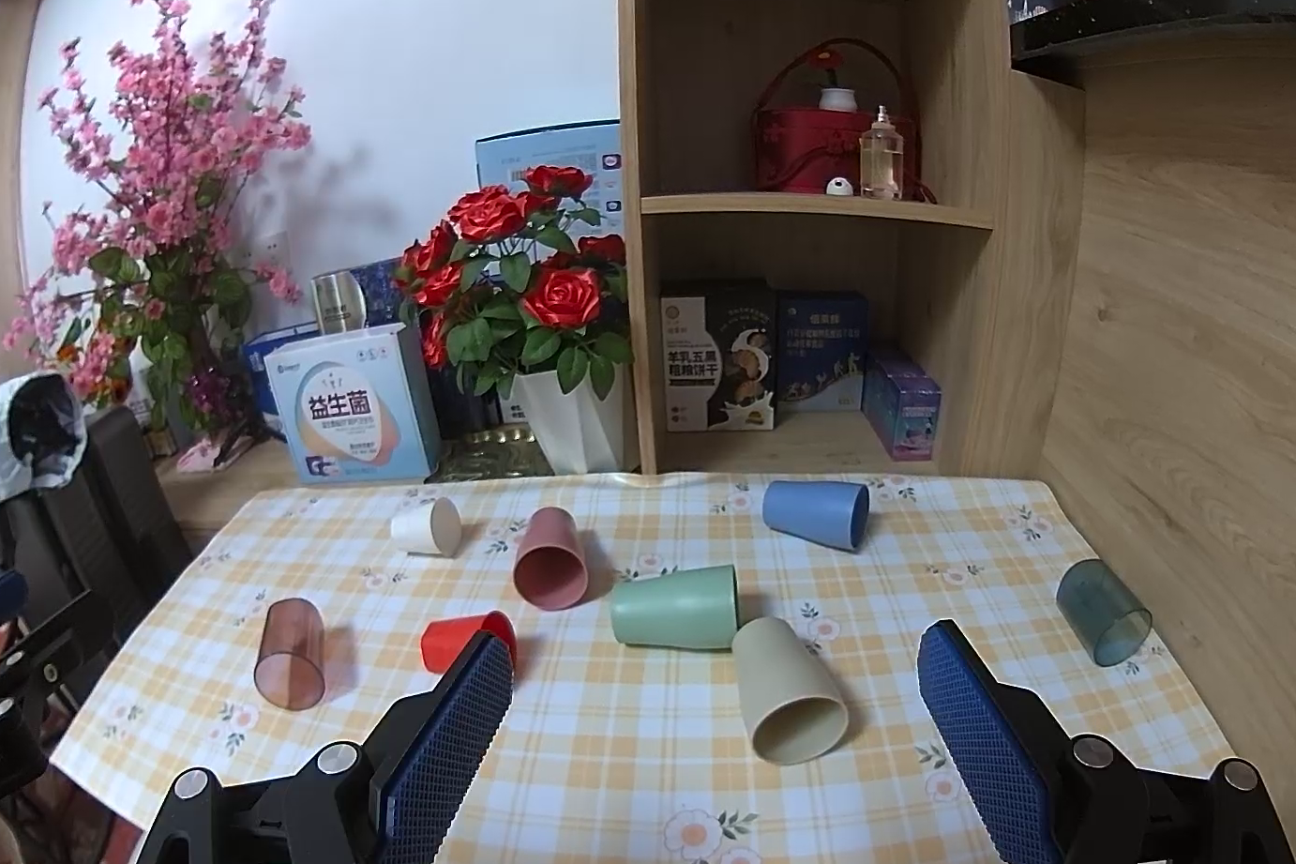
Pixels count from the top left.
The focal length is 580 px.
<question>The red cup at <550, 573> is not as close as the beige cup at <784, 704> to which side edge of the photo, right or left?
A: right B: left</question>
<answer>A</answer>
<question>After the wrist spins the camera half a turn around its viewing axis, where would the beige cup at <784, 704> be relative to the red cup at <550, 573>: right or left?
A: right B: left</question>
<answer>B</answer>
